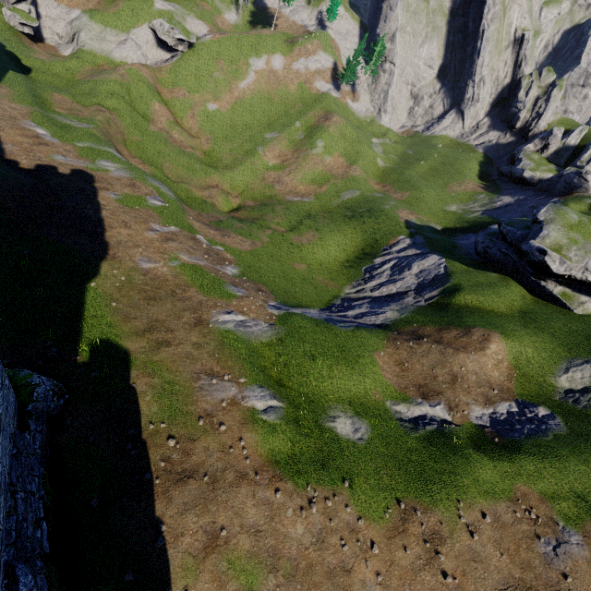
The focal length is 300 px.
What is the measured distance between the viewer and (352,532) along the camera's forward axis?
512 inches

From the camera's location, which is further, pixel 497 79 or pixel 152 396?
pixel 497 79

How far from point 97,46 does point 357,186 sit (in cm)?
4787

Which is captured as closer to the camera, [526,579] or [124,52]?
[526,579]

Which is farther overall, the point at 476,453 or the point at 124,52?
the point at 124,52

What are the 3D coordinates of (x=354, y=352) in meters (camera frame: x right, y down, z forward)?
(4.32, 4.18, 21.77)

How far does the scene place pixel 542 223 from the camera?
27984 millimetres

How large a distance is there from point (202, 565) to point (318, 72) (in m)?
77.3

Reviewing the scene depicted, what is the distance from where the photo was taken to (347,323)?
84.7ft

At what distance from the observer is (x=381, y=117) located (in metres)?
67.4

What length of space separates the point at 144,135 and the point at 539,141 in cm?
6650

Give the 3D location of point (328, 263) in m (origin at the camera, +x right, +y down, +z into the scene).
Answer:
(4.26, -4.14, 38.44)

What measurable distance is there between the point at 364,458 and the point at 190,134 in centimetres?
5427

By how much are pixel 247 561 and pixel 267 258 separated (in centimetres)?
2720

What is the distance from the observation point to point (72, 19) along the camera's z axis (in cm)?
4812

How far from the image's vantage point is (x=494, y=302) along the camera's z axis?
1094 inches

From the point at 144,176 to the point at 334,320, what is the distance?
2526 cm

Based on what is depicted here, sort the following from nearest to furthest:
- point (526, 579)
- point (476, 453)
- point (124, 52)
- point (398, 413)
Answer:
point (526, 579) → point (476, 453) → point (398, 413) → point (124, 52)

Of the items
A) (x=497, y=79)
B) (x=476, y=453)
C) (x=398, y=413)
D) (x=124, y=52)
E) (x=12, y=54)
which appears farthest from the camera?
(x=497, y=79)

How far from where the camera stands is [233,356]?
18.3 m

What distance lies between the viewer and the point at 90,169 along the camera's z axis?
2845 centimetres

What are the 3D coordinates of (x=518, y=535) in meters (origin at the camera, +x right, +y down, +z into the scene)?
(10.55, 11.34, 13.98)

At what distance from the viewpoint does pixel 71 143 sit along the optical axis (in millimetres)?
30422
